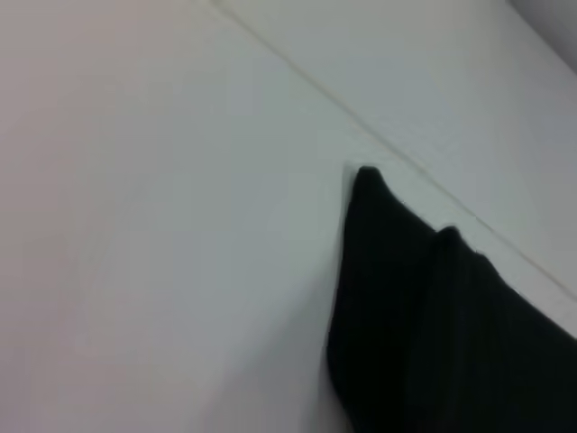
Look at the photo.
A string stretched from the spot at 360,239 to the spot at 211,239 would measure 4 in.
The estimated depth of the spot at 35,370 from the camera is 6 in.
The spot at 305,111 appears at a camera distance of 13 in.
